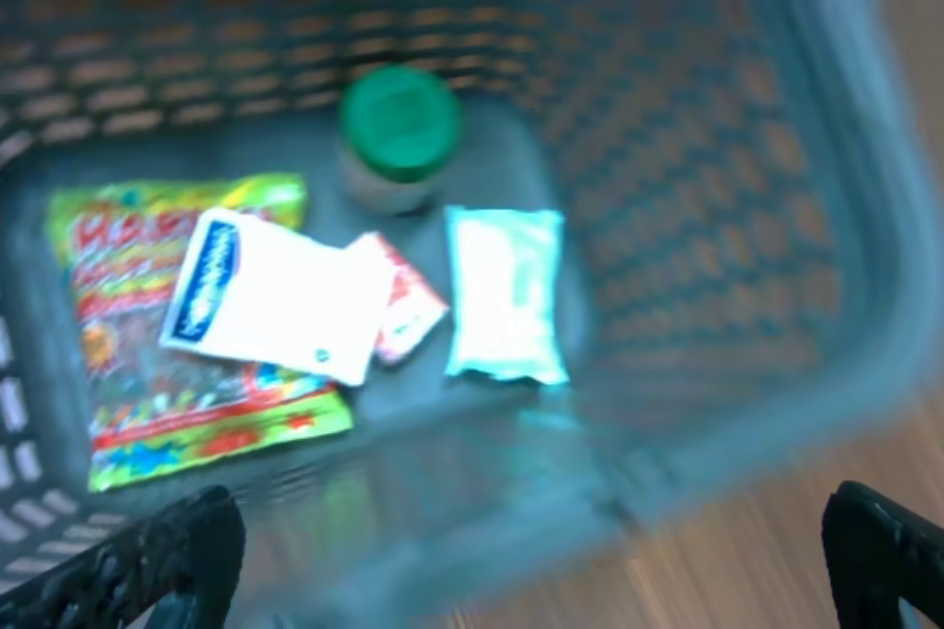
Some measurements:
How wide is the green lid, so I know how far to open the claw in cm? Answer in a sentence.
A gripper closing on the green lid needs an opening of about 6.7 cm.
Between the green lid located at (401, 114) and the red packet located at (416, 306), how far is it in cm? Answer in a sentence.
The real-world distance between the red packet located at (416, 306) and the green lid located at (401, 114) is approximately 12.0 cm.
